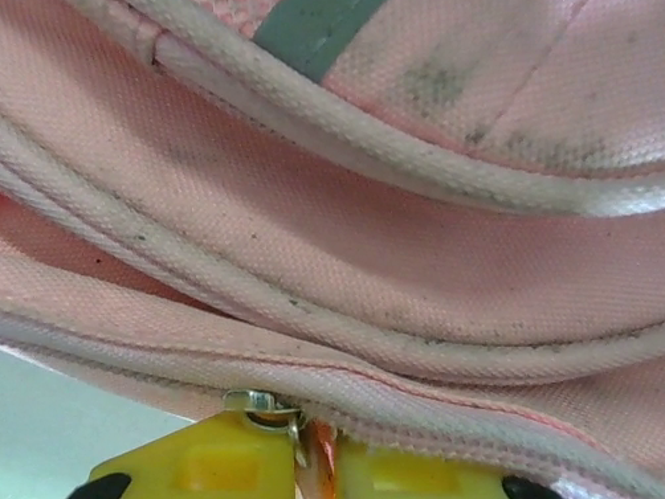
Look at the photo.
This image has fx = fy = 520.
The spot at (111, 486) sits 62 mm from the camera.
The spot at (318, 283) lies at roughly 89 mm from the camera.
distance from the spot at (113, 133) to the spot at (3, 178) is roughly 19 mm
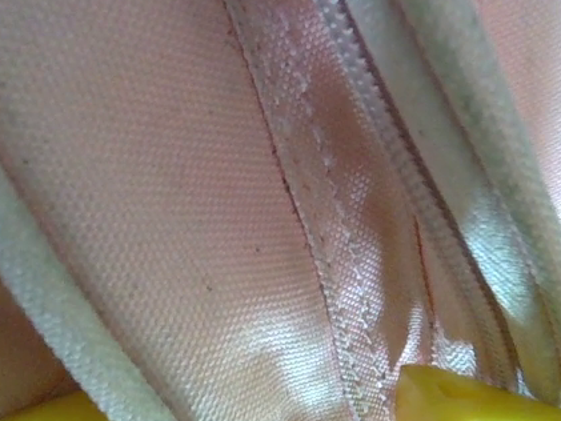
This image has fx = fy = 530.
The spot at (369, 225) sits 85 mm from the camera.
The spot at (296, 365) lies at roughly 84 mm from the camera.
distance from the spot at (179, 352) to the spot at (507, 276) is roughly 47 mm
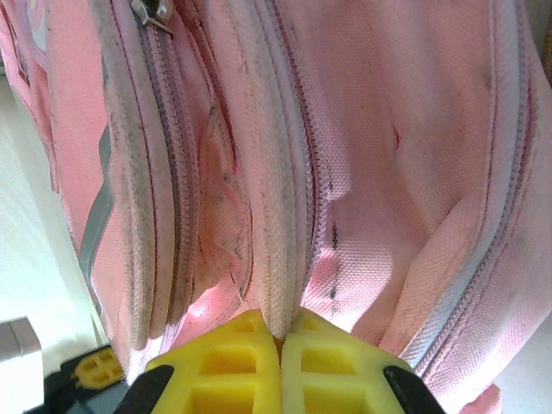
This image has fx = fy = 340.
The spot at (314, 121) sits 79 mm from the camera.
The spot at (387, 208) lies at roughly 94 mm from the camera.
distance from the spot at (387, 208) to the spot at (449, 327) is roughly 36 mm
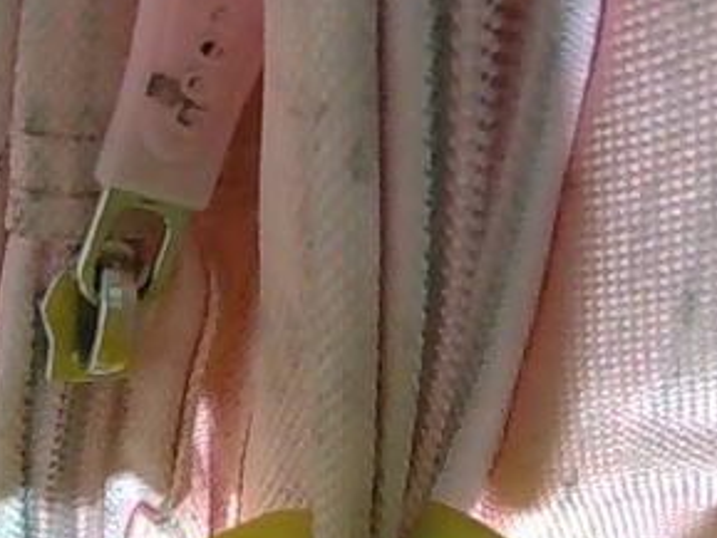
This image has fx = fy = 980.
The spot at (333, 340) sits 82 mm from the camera.
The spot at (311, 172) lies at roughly 79 mm from the camera.
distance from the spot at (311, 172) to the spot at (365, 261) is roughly 9 mm
